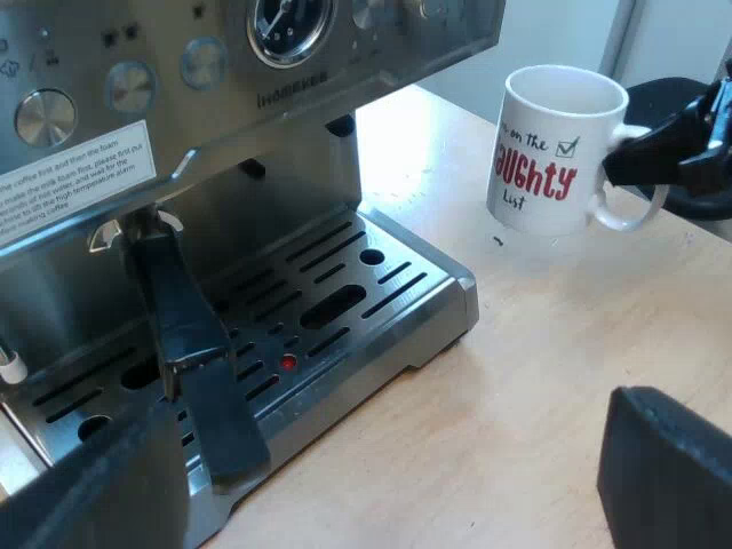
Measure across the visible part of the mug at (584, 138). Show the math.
Real span ≈ 11.3 cm
Opposite edges: (570, 233), (595, 72)
Span in pixels = √((595 - 570)² + (233 - 72)²) = 163 px
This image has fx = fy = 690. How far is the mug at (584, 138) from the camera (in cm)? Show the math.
Depth = focal length × real span / span in pixels = 690 × 11.3 / 163 = 47.8 cm
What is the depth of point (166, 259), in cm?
28.6
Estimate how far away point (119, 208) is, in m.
0.259
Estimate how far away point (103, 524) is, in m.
0.088
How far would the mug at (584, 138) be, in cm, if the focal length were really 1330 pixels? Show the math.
Depth = focal length × real span / span in pixels = 1330 × 11.3 / 163 = 92.2 cm
